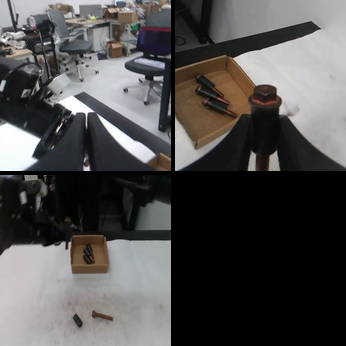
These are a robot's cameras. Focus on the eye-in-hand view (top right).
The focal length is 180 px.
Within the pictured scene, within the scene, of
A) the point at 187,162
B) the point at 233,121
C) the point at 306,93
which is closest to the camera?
the point at 187,162

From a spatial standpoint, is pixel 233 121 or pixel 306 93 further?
pixel 306 93

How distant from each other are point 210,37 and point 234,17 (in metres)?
0.46

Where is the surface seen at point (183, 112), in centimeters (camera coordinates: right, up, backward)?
(-13.3, -4.6, -30.7)

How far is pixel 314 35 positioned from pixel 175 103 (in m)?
0.48

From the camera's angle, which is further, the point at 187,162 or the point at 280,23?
the point at 280,23

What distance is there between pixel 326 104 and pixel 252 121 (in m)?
0.37

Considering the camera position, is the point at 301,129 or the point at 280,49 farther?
the point at 280,49

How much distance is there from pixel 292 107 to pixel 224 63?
0.18m

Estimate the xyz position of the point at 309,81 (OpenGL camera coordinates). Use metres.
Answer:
(0.127, 0.012, -0.460)

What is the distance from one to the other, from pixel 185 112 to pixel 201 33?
4.426 ft

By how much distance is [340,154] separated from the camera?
36.4 cm

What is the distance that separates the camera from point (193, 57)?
381 millimetres

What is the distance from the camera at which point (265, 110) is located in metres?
0.10

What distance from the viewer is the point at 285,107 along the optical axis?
0.39 m

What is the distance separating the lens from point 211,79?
0.36 meters

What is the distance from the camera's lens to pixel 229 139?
84mm

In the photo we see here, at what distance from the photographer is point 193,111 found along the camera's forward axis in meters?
0.31

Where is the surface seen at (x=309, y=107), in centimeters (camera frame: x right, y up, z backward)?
(11.2, -5.0, -40.8)

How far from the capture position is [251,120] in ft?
0.35

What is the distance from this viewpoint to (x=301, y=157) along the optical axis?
0.230 ft

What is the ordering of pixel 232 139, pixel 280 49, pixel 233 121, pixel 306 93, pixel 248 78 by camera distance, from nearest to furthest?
pixel 232 139
pixel 233 121
pixel 248 78
pixel 306 93
pixel 280 49

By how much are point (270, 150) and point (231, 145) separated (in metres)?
0.04
